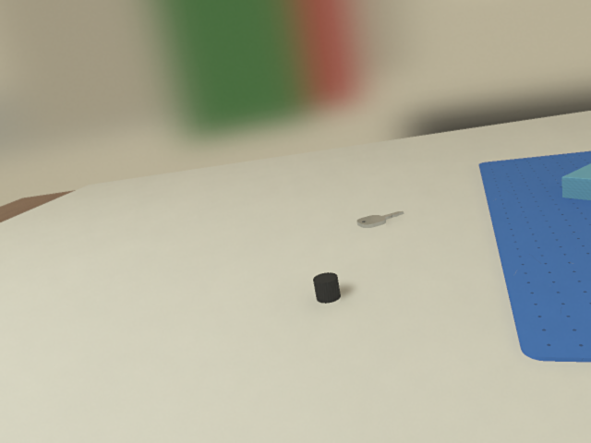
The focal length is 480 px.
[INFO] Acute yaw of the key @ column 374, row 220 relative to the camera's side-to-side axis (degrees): 19°
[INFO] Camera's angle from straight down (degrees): 73°
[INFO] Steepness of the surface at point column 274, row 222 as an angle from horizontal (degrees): 0°
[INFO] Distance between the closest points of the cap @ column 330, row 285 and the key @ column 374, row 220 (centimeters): 12.4 cm
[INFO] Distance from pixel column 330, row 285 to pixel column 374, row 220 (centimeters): 15.0 cm
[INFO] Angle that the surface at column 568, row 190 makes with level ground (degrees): 90°
